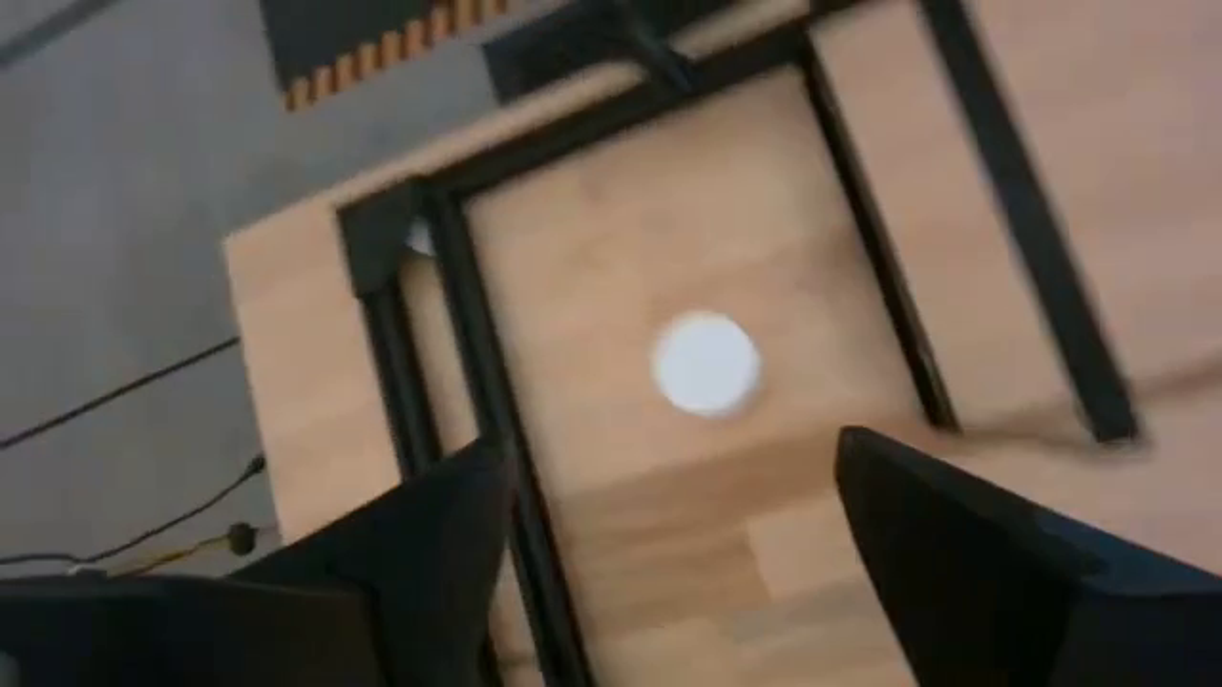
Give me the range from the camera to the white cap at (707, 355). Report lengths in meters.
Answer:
0.33m
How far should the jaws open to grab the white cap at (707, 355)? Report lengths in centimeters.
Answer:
6cm
